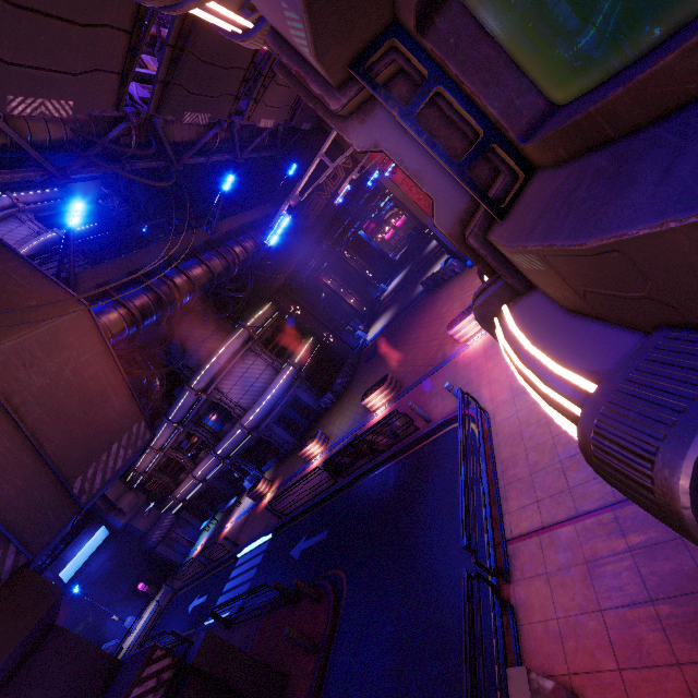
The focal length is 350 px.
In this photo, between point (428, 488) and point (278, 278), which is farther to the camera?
point (278, 278)

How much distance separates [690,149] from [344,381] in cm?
2661

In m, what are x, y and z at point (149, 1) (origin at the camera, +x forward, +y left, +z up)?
(2.83, 1.61, 2.81)

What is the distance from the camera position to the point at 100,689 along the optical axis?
8.26 m

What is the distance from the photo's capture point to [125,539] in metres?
33.8

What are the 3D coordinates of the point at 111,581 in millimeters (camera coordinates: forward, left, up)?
(31422, 21357, -20964)

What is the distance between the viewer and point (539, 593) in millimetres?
6016

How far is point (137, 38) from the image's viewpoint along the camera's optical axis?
25.0 ft

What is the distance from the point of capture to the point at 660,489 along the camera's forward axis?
4.38 ft

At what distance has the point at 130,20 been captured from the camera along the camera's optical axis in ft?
23.6

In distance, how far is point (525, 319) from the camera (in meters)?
2.90

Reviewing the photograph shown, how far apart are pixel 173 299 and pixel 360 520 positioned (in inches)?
460

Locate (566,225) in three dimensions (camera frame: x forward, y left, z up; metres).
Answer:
(1.78, -1.11, 0.63)

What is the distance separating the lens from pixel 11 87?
20.4ft

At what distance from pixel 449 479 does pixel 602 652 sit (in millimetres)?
5442

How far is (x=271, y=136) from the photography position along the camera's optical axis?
20.4 meters

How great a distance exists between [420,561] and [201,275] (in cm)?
1461

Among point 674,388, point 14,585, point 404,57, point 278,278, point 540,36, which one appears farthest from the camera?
point 278,278

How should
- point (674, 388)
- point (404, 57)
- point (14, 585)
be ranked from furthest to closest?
point (14, 585) → point (404, 57) → point (674, 388)

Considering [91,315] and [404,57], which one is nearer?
[404,57]

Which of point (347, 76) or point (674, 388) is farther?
point (347, 76)

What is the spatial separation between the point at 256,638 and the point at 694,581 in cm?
1341

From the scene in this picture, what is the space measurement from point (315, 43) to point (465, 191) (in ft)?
5.94
